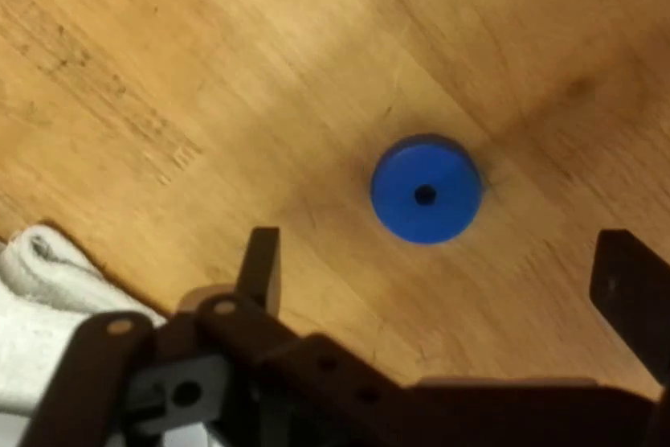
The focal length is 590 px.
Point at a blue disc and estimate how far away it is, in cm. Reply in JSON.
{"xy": [426, 182], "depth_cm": 20.0}
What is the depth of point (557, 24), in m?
0.190
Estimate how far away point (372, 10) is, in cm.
19.6
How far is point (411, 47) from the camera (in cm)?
19.8
